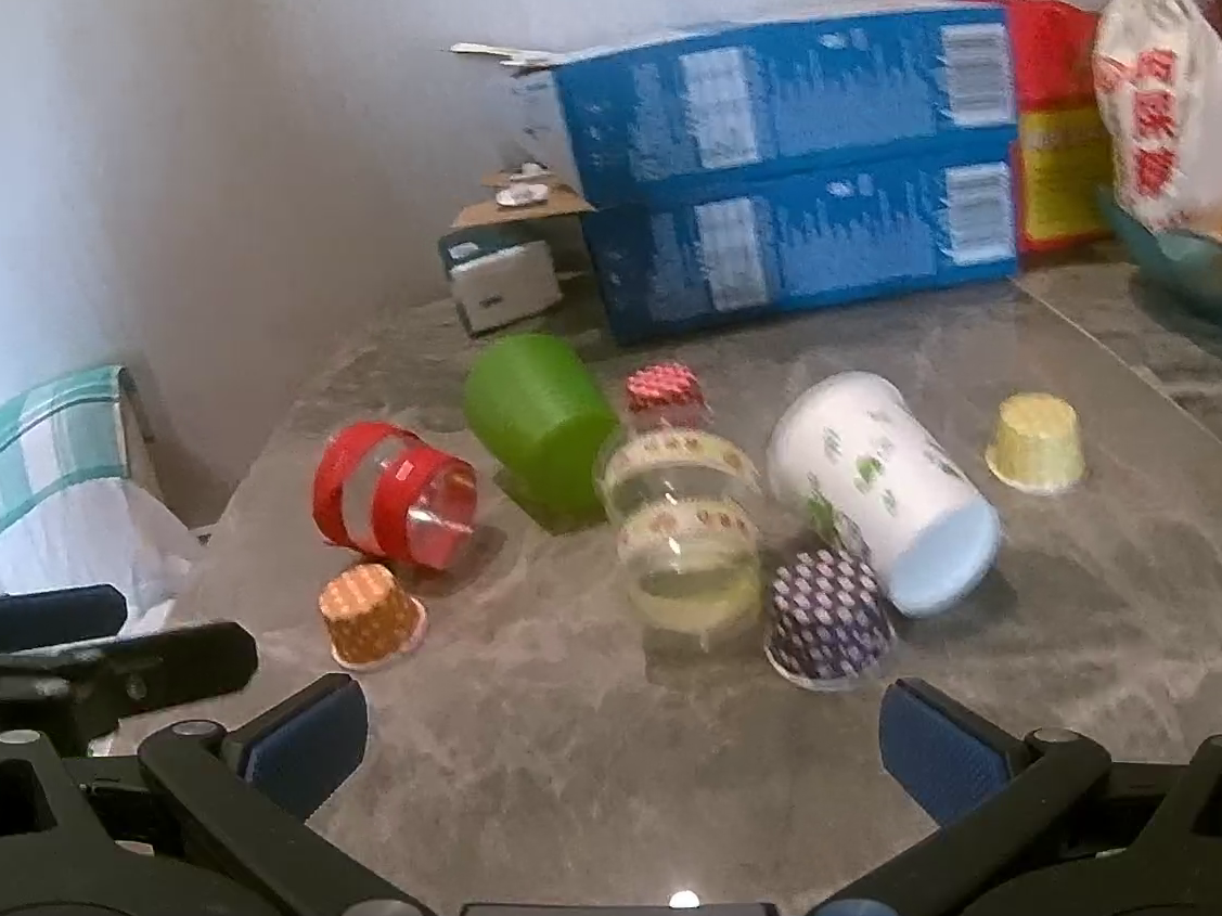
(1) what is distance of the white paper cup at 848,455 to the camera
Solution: The white paper cup at 848,455 sits about 0.290 meters away.
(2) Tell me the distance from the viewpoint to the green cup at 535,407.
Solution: It's about 0.385 meters away.
